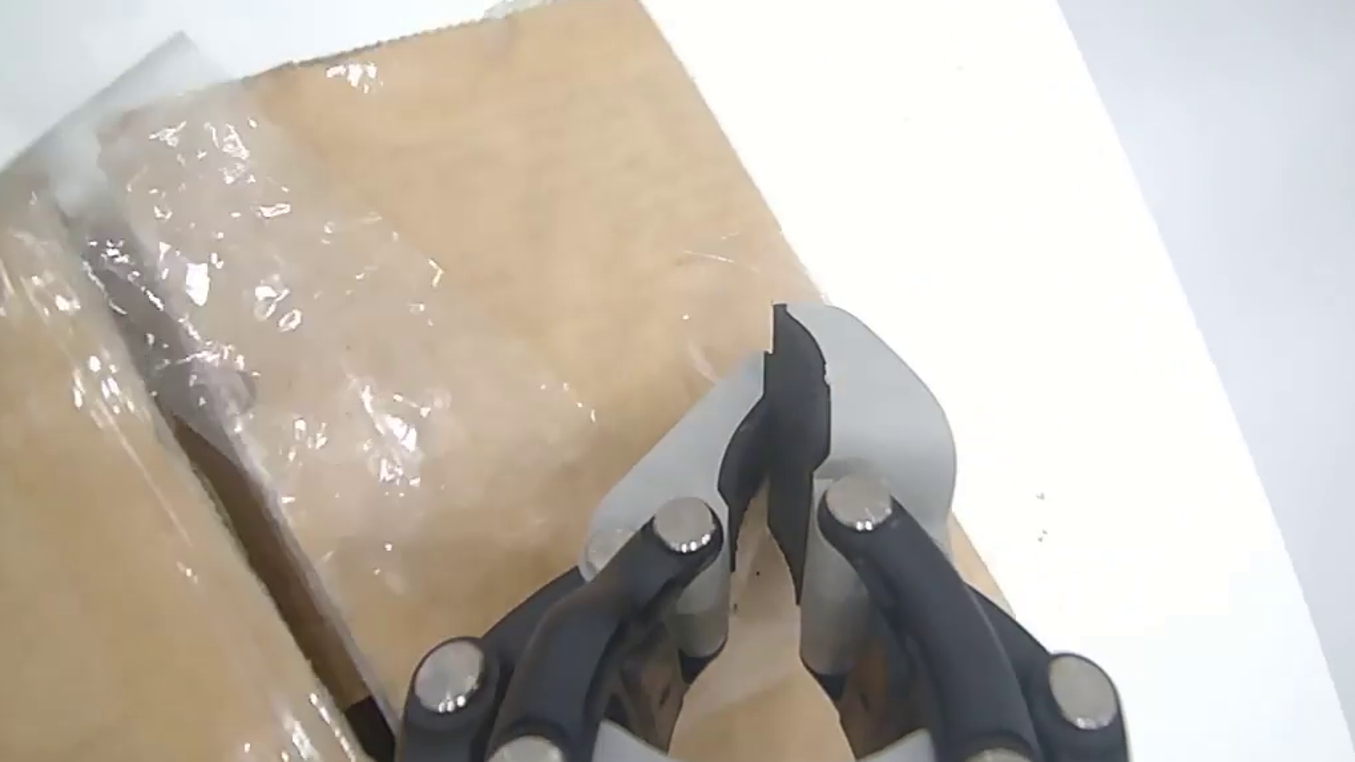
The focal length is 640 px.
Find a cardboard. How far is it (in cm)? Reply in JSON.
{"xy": [545, 148], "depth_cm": 14.4}
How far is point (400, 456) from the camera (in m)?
0.124
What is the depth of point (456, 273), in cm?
13.4
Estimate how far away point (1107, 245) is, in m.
0.379
